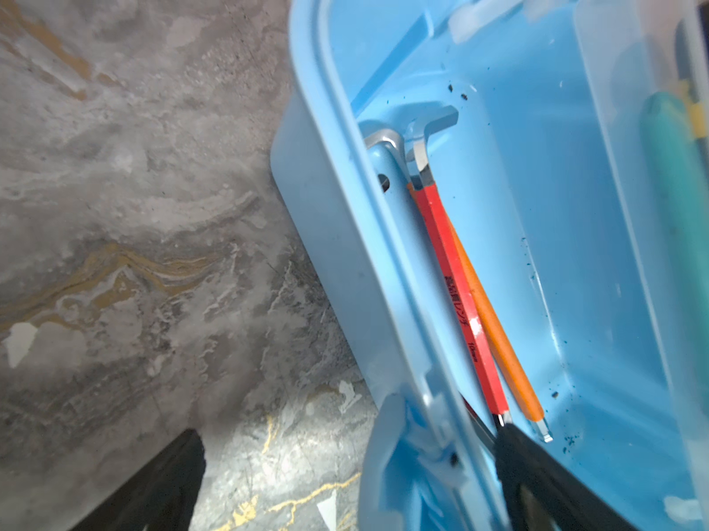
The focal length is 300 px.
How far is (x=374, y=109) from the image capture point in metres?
0.151

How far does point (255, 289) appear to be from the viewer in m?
0.124

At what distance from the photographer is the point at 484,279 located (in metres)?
0.180

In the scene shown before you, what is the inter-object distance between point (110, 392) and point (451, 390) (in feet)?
0.370

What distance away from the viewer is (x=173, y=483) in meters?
0.076

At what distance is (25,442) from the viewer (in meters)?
0.090

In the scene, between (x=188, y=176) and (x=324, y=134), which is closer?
(x=324, y=134)

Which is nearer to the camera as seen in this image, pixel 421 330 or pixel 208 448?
pixel 421 330

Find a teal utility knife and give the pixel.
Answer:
(704,276)

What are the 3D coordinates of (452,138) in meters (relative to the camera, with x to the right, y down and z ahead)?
(0.056, -0.068, 0.173)

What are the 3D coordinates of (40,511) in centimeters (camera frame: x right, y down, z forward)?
(-10.0, 7.4, 9.1)

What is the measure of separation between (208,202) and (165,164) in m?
0.019

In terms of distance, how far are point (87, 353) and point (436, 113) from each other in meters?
0.183

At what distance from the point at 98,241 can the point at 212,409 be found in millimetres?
70

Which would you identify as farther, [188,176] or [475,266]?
[475,266]

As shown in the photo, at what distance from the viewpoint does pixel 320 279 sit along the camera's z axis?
0.133m

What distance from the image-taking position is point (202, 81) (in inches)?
4.70

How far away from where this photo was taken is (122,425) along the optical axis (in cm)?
10.2
